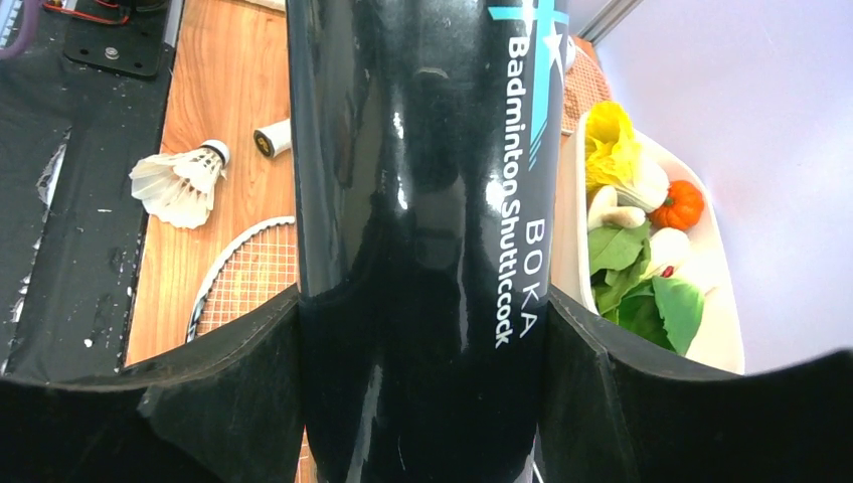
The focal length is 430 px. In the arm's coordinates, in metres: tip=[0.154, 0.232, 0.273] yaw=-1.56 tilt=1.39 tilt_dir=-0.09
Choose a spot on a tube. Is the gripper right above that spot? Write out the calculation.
Tube: pixel (428, 75)
Where the gripper would land: (404, 291)
Gap right in the picture: about -0.035 m (measured parallel to the ground, though from here the point appears right of the landing spot)
Gap up in the picture: about 0.010 m
Picture right, in the arm's axes = (cos(yaw), sin(yaw)) = (cos(-1.56), sin(-1.56)) = (0.011, -1.000)
Picture up, in the arm's axes = (-sin(yaw), cos(yaw)) = (1.000, 0.011)
Move = gap right * picture right + gap up * picture up = -0.035 * (0.011, -1.000) + 0.010 * (1.000, 0.011) = (0.010, 0.035) m
Goal = tip + move = (0.154, 0.232) + (0.010, 0.035) = (0.164, 0.267) m
Distance to move = sqrt(0.010^2 + 0.035^2) = 0.036 m
Lined up (within 0.02 m)? 0.036 >= 0.02, so no
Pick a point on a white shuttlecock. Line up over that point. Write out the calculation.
White shuttlecock: pixel (173, 183)
Where the gripper would land: (404, 291)
Gap right in the picture: about -0.100 m
Gap up in the picture: about 0.149 m
Picture right, in the arm's axes = (cos(yaw), sin(yaw)) = (cos(-1.56), sin(-1.56)) = (0.011, -1.000)
Picture up, in the arm's axes = (-sin(yaw), cos(yaw)) = (1.000, 0.011)
Move = gap right * picture right + gap up * picture up = -0.100 * (0.011, -1.000) + 0.149 * (1.000, 0.011) = (0.148, 0.102) m
Goal = tip + move = (0.154, 0.232) + (0.148, 0.102) = (0.302, 0.334) m
Distance to move = sqrt(0.148^2 + 0.102^2) = 0.180 m
Lined up to begin with (within 0.02 m)? 0.180 >= 0.02, so no
